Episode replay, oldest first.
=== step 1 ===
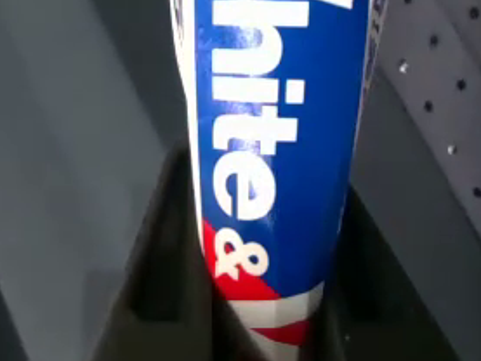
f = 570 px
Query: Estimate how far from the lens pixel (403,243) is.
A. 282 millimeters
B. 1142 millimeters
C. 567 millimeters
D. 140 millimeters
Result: A
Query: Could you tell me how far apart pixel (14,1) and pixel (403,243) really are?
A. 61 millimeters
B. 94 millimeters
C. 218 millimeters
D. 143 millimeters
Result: C
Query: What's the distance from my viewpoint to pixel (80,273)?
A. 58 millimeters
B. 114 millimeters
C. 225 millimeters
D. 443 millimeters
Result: C
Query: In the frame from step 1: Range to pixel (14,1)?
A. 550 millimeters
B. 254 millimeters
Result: B
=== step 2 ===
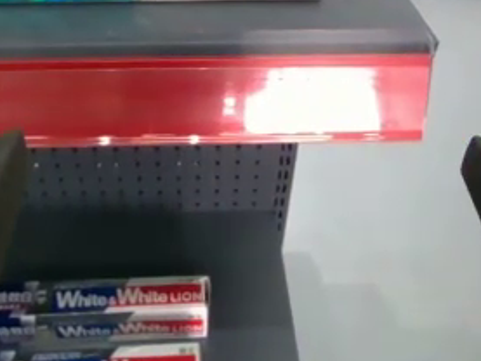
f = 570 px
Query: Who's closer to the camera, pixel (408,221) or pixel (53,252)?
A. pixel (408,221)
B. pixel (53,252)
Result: B
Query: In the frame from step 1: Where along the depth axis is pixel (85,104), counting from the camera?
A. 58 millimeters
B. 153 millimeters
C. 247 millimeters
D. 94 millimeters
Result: C
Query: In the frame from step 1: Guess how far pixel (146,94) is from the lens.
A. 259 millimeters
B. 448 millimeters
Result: A
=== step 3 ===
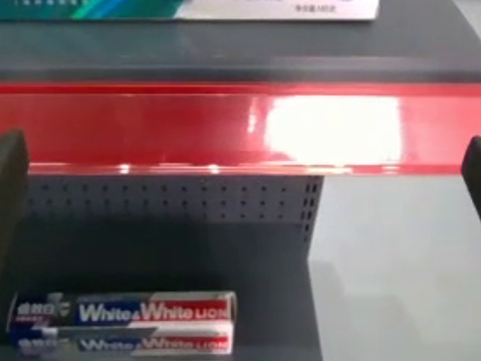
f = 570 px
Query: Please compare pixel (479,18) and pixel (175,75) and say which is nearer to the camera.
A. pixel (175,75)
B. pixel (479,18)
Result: A
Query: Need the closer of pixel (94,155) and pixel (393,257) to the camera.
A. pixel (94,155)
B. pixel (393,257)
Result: A
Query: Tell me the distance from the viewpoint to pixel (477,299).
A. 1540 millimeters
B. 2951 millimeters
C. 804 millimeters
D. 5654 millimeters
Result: A
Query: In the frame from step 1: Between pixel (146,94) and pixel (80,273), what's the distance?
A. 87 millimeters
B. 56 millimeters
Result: A
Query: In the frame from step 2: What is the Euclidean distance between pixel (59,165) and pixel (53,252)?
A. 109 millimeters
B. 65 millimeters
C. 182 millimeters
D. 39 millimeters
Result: A
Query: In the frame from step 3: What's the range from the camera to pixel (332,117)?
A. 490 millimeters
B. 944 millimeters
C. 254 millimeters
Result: C
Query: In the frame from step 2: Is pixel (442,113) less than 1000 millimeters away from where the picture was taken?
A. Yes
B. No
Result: B
